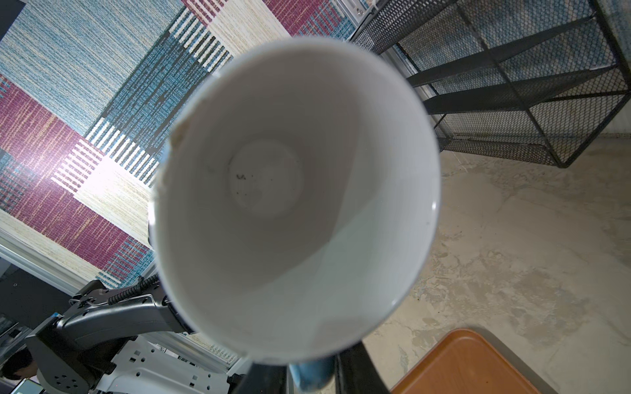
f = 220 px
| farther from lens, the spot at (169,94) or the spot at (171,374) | The spot at (169,94). |
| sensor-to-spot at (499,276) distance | 0.336 m. |
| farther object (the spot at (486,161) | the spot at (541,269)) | The spot at (486,161). |
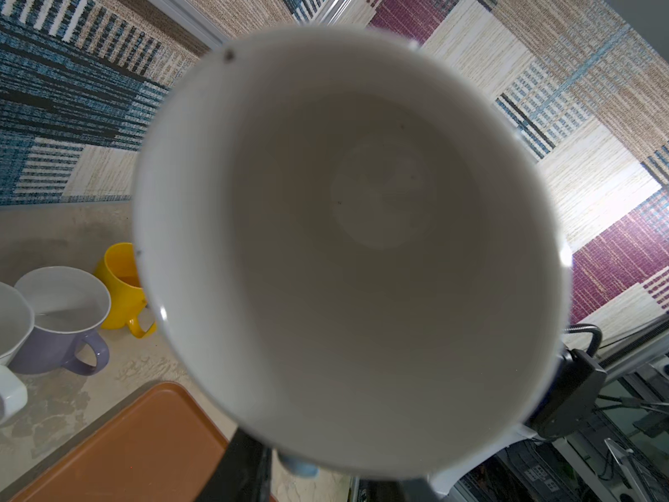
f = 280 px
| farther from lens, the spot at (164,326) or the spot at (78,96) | The spot at (78,96). |
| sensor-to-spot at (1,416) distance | 0.227 m. |
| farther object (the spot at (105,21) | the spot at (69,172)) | The spot at (69,172). |
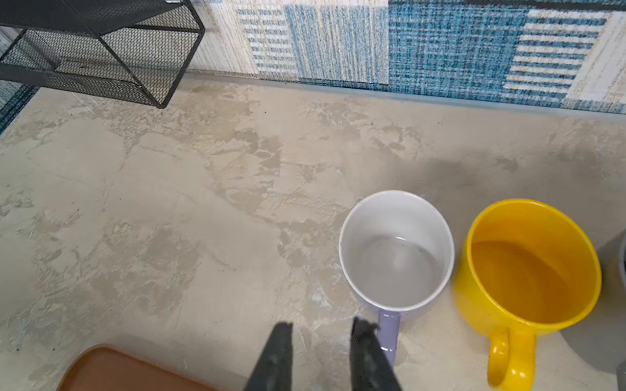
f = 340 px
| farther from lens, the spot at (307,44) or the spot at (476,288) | The spot at (307,44). |
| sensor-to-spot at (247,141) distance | 0.450 m. |
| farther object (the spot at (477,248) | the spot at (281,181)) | The spot at (281,181). |
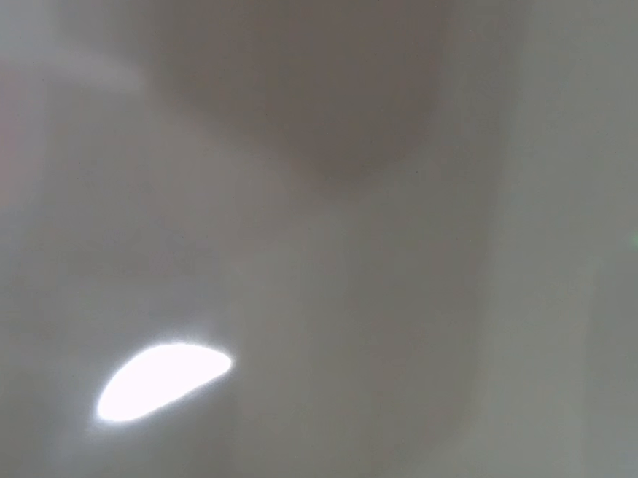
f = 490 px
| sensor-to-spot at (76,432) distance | 0.128 m. |
